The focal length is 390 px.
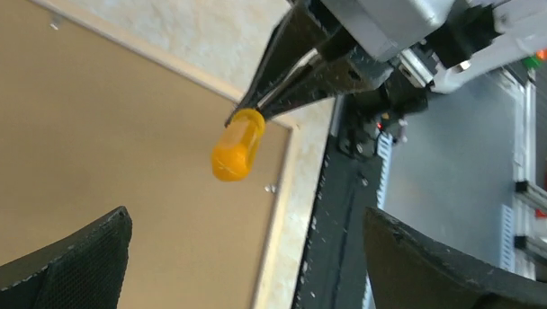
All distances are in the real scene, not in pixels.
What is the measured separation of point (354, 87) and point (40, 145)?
332mm

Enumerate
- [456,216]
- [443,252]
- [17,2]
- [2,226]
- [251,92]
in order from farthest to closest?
[456,216] > [17,2] > [2,226] > [251,92] > [443,252]

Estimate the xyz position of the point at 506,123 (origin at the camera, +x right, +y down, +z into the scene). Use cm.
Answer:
(52.8, -7.0, 91.9)

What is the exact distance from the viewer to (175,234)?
0.436 m

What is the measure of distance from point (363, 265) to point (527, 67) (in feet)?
2.517

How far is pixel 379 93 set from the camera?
60.8 centimetres

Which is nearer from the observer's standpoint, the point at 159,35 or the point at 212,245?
the point at 212,245

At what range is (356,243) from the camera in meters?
0.595

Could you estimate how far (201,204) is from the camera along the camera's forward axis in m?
0.461

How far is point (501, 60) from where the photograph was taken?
0.479 m

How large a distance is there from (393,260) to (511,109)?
989 mm

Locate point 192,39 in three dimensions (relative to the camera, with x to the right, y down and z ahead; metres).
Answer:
(-0.108, -0.153, 0.515)

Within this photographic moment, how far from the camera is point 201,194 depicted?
18.27 inches

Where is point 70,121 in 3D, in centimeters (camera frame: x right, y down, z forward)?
(-21.6, -3.5, 40.0)

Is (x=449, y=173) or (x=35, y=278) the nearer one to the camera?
(x=35, y=278)

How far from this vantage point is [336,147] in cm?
61.5

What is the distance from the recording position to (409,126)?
72.5 cm

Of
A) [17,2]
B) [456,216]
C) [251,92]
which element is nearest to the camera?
[251,92]

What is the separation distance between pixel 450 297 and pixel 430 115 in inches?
29.03

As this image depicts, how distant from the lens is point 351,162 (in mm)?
625

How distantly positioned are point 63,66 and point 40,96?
43 millimetres

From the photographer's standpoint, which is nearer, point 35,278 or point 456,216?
point 35,278

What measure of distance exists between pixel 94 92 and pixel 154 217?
0.508 ft
